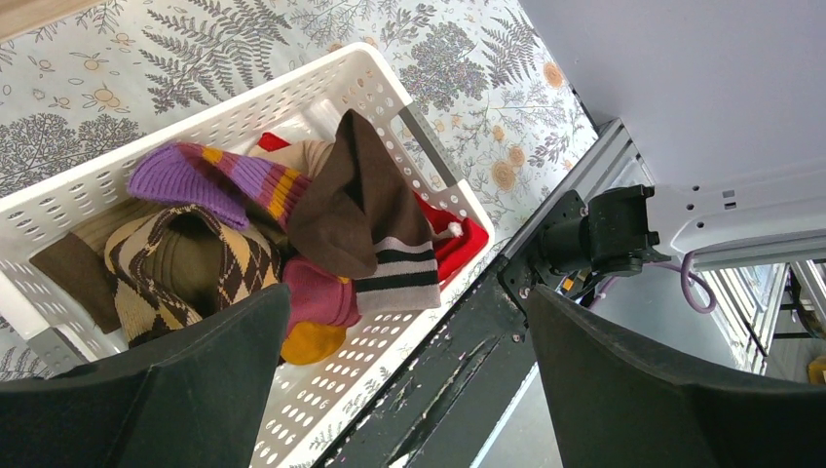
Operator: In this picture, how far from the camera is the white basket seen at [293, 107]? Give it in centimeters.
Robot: 36.5cm.
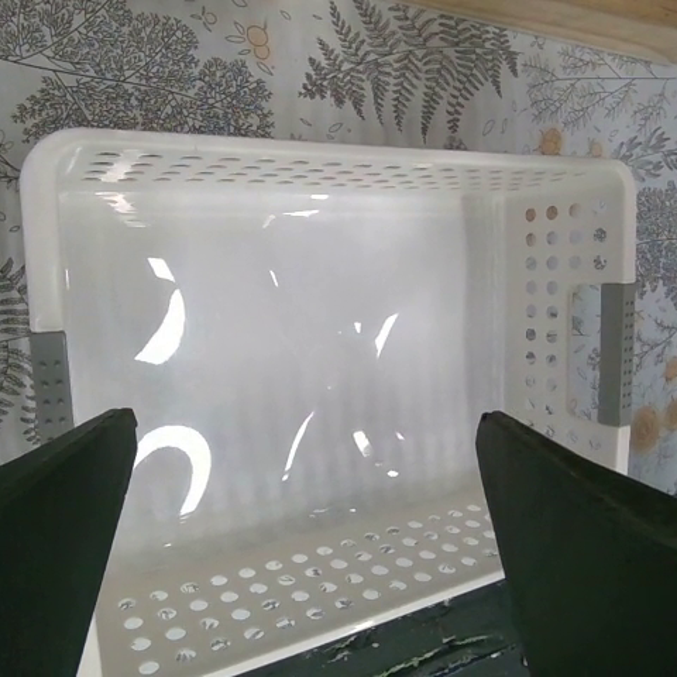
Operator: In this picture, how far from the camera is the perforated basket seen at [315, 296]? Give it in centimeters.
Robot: 33.1cm.
